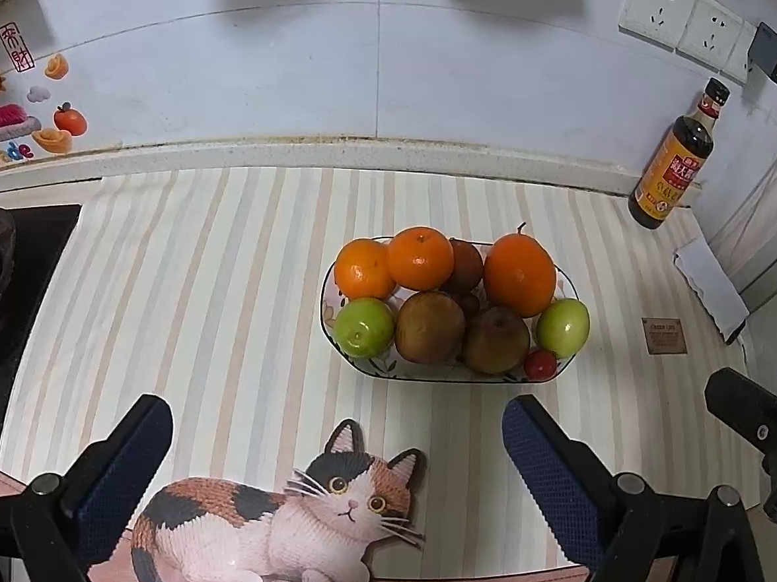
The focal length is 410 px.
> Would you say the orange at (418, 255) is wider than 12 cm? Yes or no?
No.
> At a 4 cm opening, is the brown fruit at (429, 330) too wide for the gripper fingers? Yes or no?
Yes.
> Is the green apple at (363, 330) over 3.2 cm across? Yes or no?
Yes.
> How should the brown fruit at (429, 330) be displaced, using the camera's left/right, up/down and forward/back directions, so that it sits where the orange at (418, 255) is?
Left: 0.7 cm / up: 6.3 cm / forward: 1.2 cm.
